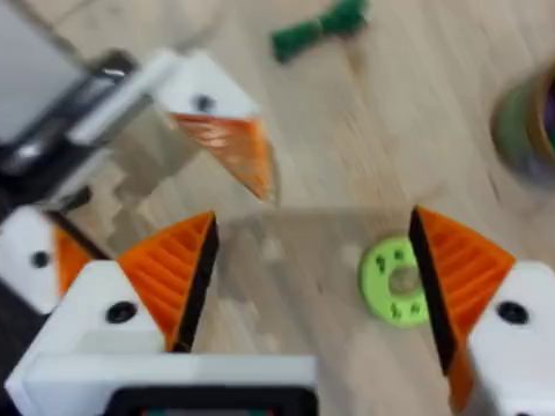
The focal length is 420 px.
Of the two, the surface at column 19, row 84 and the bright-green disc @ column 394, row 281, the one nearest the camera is the surface at column 19, row 84.
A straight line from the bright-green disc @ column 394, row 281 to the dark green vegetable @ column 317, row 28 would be 265 mm long.
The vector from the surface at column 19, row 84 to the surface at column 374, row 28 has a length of 337 mm.
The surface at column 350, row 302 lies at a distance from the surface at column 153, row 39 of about 332 mm.
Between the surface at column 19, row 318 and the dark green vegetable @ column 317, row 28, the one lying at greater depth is the dark green vegetable @ column 317, row 28.
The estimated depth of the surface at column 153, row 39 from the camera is 428 mm.
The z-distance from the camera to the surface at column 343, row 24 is 411 mm.
